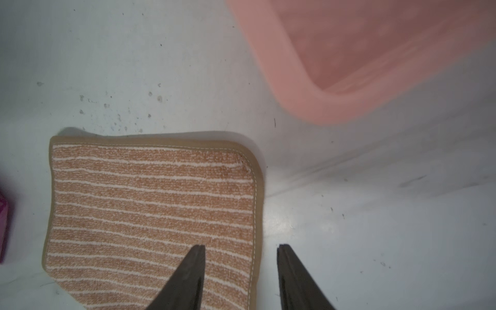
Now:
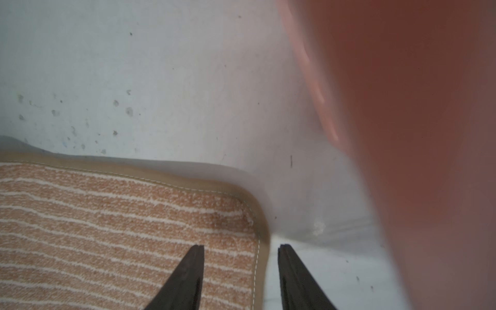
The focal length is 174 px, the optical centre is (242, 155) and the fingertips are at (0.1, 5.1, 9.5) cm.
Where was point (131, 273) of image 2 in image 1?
[161, 224]
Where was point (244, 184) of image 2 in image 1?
[243, 142]
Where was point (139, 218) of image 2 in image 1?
[167, 178]
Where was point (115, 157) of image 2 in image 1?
[149, 134]
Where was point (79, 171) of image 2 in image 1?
[123, 146]
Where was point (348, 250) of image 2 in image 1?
[322, 186]
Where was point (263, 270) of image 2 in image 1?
[260, 208]
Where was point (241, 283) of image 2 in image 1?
[245, 221]
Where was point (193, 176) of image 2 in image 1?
[206, 139]
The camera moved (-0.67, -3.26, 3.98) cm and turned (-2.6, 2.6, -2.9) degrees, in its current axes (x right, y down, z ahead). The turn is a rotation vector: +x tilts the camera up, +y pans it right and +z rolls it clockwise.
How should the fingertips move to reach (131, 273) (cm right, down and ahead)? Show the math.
Match in image 1: (161, 224)
Lens distortion: small
Corrected for the turn = (161, 224) rotated by (2.6, -2.6, 2.9) degrees = (149, 212)
Disparity in y = 212 - 273 = -61 px
Pixels from centre = 212 - 155 = 57 px
Depth = (focal length * move down - pixels from centre * move ahead) / disparity = (174 * (-3.26) - 57 * 3.98) / (-61) = (-567.24 - 226.86) / (-61) = -794.1 / (-61) = 13.0 cm
Right of the camera ~ -8.3 cm
Down from the camera ~ 8.3 cm
From the fingertips = (right, down, depth) - fingertips = (-8.3, 8.3, 13.0) - (0.1, 5.1, 9.5) = (-8.4, 3.2, 3.5) cm
Would closing now pinch that exact spot? no
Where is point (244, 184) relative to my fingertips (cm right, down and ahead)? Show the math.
Match in image 1: (243, 142)
Lens distortion: small
Corrected for the turn = (243, 142) rotated by (2.6, -2.6, 2.9) degrees = (236, 134)
Disparity in y = 134 - 184 = -50 px
Pixels from centre = 134 - 155 = -21 px
Depth = (focal length * move down - pixels from centre * move ahead) / disparity = (174 * (-3.26) - (-21) * 3.98) / (-50) = (-567.24 - (-83.58)) / (-50) = -483.66 / (-50) = 9.7 cm
Right of the camera = (x - centre x) * depth / focal length = (244 - 242) * 9.7 / 174 = 0.1 cm
Down from the camera = (y - centre y) * depth / focal length = (184 - 155) * 9.7 / 174 = 1.6 cm
From the fingertips = (right, down, depth) - fingertips = (0.1, 1.6, 9.7) - (0.1, 5.1, 9.5) = (0.0, -3.5, 0.2) cm
Would closing now pinch that exact spot? no
